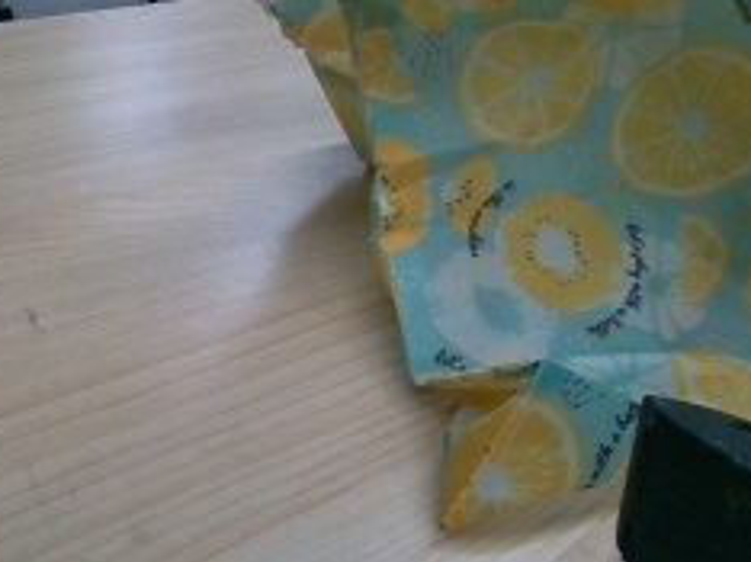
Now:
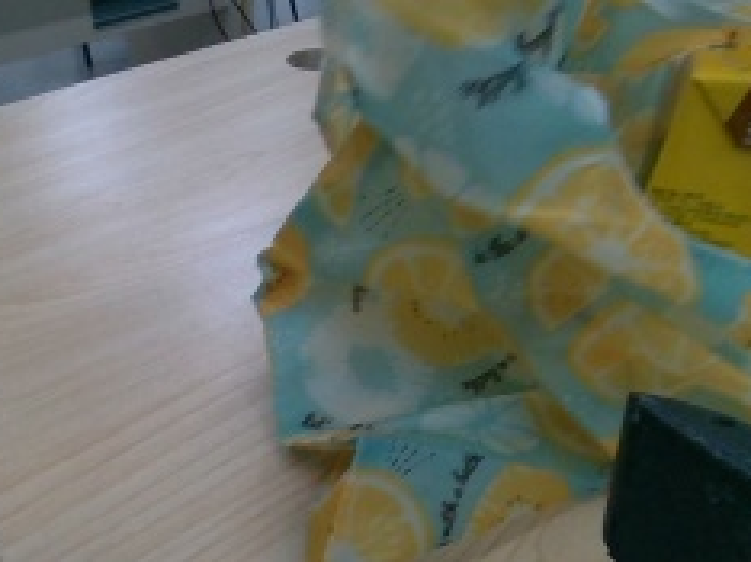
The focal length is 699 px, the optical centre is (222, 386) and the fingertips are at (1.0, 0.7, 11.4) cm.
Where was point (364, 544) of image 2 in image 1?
[516, 471]
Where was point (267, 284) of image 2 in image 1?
[385, 221]
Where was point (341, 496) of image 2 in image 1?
[507, 417]
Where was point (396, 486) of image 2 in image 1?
[562, 418]
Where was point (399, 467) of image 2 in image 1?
[569, 400]
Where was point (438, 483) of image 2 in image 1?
[600, 424]
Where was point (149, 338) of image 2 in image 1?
[267, 251]
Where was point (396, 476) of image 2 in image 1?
[564, 409]
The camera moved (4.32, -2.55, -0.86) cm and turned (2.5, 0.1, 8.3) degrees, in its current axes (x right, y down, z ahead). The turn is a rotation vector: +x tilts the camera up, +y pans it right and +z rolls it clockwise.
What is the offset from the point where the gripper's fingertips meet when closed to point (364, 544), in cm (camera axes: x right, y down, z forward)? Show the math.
In image 1: (516, 471)
Lens distortion: small
Corrected for the turn = (516, 471) rotated by (-2.5, -0.1, -8.3) degrees = (527, 458)
Shift in x = 527 − 364 = 163 px
Pixels from centre = 527 − 222 = 305 px
Depth = (focal length × move right − pixels from centre × move ahead) ÷ shift = (699 × 4.32 − 305 × (-0.86)) ÷ 163 = (3019.68 − (-262.3)) ÷ 163 = 3281.98 ÷ 163 = 20.1 cm
Right of the camera = (x − centre x) × depth ÷ focal length = (364 − 222) × 20.1 ÷ 699 = 4.1 cm
Down from the camera = (y − centre y) × depth ÷ focal length = (544 − 386) × 20.1 ÷ 699 = 4.5 cm
Offset = (right, down, depth) − fingertips = (4.1, 4.5, 20.1) − (1.0, 0.7, 11.4) = (3.1, 3.8, 8.7) cm
Would the fingertips close on that exact spot? no
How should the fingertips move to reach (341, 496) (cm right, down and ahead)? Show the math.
In image 1: (507, 417)
Lens distortion: small
Corrected for the turn = (507, 417) rotated by (-2.5, -0.1, -8.3) degrees = (510, 406)
Shift in x = 510 − 341 = 169 px
Pixels from centre = 510 − 222 = 288 px
Depth = (focal length × move right − pixels from centre × move ahead) ÷ shift = (699 × 4.32 − 288 × (-0.86)) ÷ 169 = (3019.68 − (-247.68)) ÷ 169 = 3267.36 ÷ 169 = 19.3 cm
Right of the camera = (x − centre x) × depth ÷ focal length = (341 − 222) × 19.3 ÷ 699 = 3.3 cm
Down from the camera = (y − centre y) × depth ÷ focal length = (496 − 386) × 19.3 ÷ 699 = 3.0 cm
Offset = (right, down, depth) − fingertips = (3.3, 3.0, 19.3) − (1.0, 0.7, 11.4) = (2.3, 2.3, 7.9) cm
Would the fingertips close on that exact spot? no
